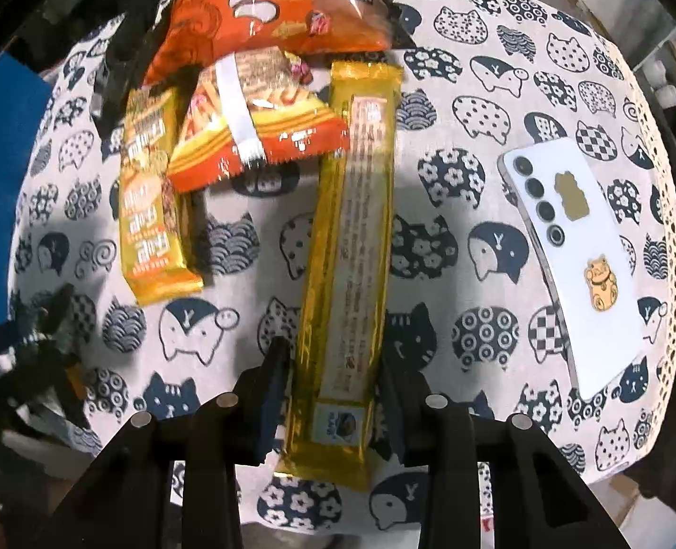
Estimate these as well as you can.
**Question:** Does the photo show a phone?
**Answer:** yes

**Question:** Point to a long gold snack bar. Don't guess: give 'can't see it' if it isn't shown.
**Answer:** (344,275)

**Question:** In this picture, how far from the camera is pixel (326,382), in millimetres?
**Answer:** 106 millimetres

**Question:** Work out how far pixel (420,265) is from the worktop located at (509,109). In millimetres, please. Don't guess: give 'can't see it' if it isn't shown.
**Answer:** 129 millimetres

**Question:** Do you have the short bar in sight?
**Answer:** yes

